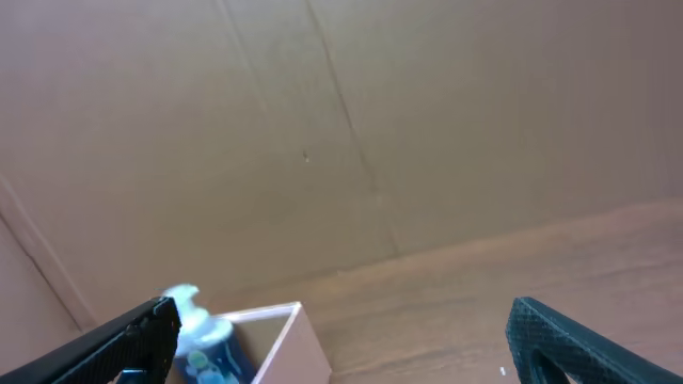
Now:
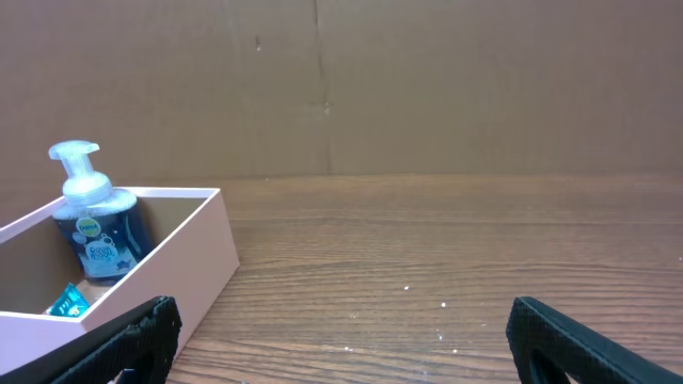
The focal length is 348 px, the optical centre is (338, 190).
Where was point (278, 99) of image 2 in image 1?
[333, 200]
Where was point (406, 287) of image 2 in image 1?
[501, 368]
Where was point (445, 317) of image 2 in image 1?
out of view
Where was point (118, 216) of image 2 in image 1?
[220, 344]
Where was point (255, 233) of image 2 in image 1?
[339, 333]
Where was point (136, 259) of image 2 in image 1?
[239, 381]
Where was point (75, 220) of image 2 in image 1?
[186, 355]
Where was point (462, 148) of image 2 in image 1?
[522, 203]
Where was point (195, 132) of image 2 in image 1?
[268, 244]
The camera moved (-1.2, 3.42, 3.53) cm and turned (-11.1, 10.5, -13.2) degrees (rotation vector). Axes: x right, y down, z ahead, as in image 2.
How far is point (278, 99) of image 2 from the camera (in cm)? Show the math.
Same point in image 1: (333, 200)
Lens distortion: small
Corrected for the turn = (333, 200) rotated by (11.1, -10.5, 13.2) degrees = (274, 123)
Parallax in y = 123 − 99 = 24 px
Pixels from centre = 123 − 190 = -67 px
Depth = (focal length × move down − pixels from centre × move ahead) / parallax = (348 × 3.42 − (-67) × 3.53) / 24 = (1190.16 − (-236.51)) / 24 = 1426.67 / 24 = 59.4 cm
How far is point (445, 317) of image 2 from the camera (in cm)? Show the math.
Same point in image 1: out of view, so can't triangulate
Depth by eye ≈ 32.5 cm
